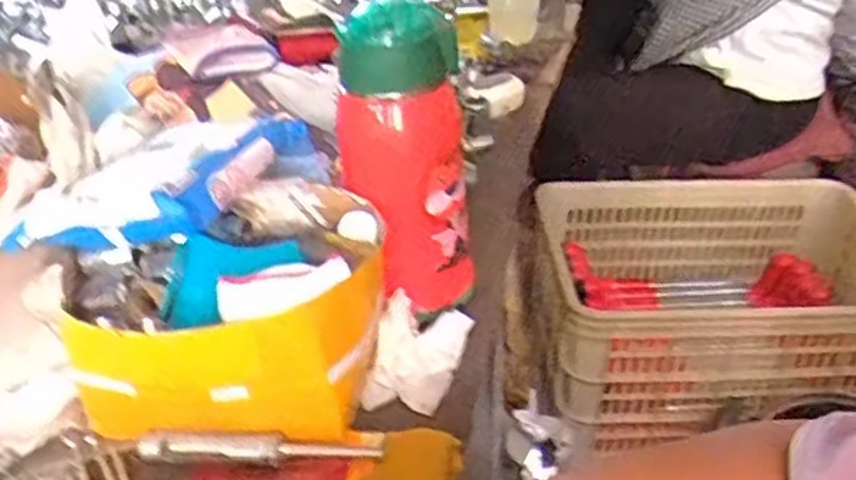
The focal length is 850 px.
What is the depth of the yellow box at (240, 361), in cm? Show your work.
Edges: (78, 398), (376, 338)
True span across the view ≈ 17.4 cm
Span in the image = √((376 − 78)² + (398 − 338)²) = 304 px
Depth = focal length × true span ÷ span in the image = 850 × 17.4 ÷ 304 = 48.7 cm
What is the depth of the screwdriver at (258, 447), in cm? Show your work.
Edges: (134, 447), (383, 452)
True span across the view ≈ 14.0 cm
Span in the image = √((383 − 134)² + (452 − 447)²) = 249 px
Depth = focal length × true span ÷ span in the image = 850 × 14.0 ÷ 249 = 47.8 cm
